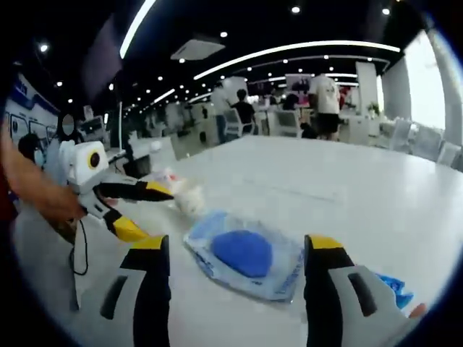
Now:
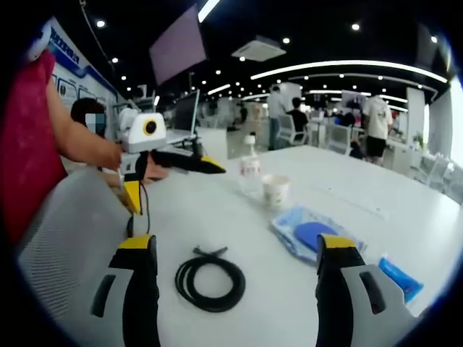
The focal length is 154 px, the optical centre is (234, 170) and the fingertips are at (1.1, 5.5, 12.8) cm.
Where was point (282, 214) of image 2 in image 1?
[196, 226]
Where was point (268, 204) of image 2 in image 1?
[185, 215]
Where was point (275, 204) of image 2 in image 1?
[192, 214]
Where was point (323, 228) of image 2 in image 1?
[248, 236]
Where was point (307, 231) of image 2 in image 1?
[226, 244]
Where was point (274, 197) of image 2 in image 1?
[185, 207]
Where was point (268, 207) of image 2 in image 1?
[186, 218]
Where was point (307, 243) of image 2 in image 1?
[225, 260]
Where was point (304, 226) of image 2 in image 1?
[222, 238]
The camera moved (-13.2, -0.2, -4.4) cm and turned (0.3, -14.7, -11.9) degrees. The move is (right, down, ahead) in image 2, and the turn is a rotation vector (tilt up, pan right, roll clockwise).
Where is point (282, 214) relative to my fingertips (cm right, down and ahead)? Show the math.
Match in image 1: (196, 226)
Lens distortion: too large to triangulate
Depth: about 33.0 cm
Right of the camera: about 10.9 cm
Down from the camera: about 10.1 cm
Offset = (right, down, depth) - fingertips = (10.9, 10.1, 33.0) - (1.1, 5.5, 12.8) = (9.8, 4.6, 20.2) cm
Would closing now pinch that exact spot? no
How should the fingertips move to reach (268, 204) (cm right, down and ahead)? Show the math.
Match in image 1: (185, 215)
Lens distortion: too large to triangulate
Depth: about 38.0 cm
Right of the camera: about 8.5 cm
Down from the camera: about 8.9 cm
Offset = (right, down, depth) - fingertips = (8.5, 8.9, 38.0) - (1.1, 5.5, 12.8) = (7.4, 3.4, 25.2) cm
Would closing now pinch that exact spot? no
